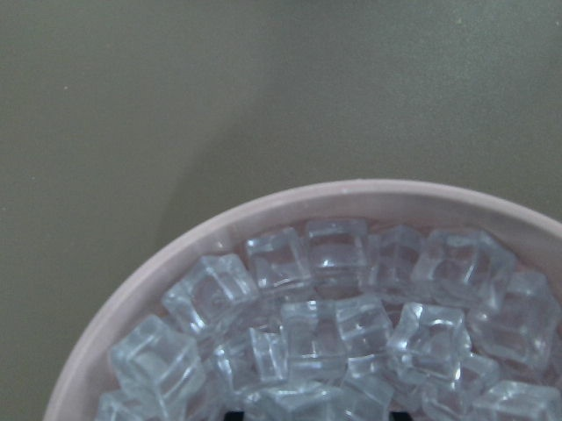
Prompt: Please tell me the depth of the surface at x=156, y=73 as seen from the camera. Tell me briefly.
Response: Depth: 0.219 m.

Prompt: Please tell me the depth of the surface at x=35, y=39 as seen from the camera. Tell me briefly.
Response: Depth: 0.227 m.

Prompt: Please tell me the depth of the surface at x=521, y=339 as seen from the camera. Tell me briefly.
Response: Depth: 0.134 m.

Prompt: Please tell me the depth of the surface at x=73, y=120 as seen from the camera. Tell me briefly.
Response: Depth: 0.224 m.

Prompt: Please tell me the depth of the surface at x=57, y=133 as seen from the camera. Tell me briefly.
Response: Depth: 0.225 m.

Prompt: Please tell me the depth of the surface at x=300, y=195 as seen from the camera. Tell me briefly.
Response: Depth: 0.149 m.

